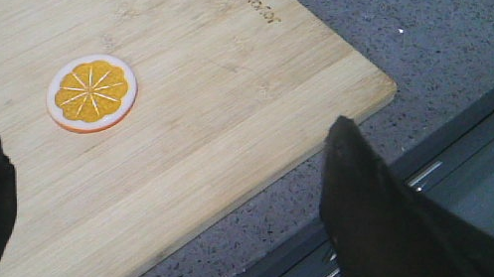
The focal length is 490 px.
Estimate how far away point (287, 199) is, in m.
0.276
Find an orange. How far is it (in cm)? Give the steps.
Location: (91, 92)
Edges: (47, 104), (135, 82)
Size in pixels = √((135 - 47)² + (104 - 82)²) = 91 px
Physical size ≈ 5.6 cm
Depth = focal length × physical size / size in pixels = 490 × 5.6 / 91 = 30.2 cm
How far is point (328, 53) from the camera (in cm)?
31.5
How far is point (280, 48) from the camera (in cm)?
32.1
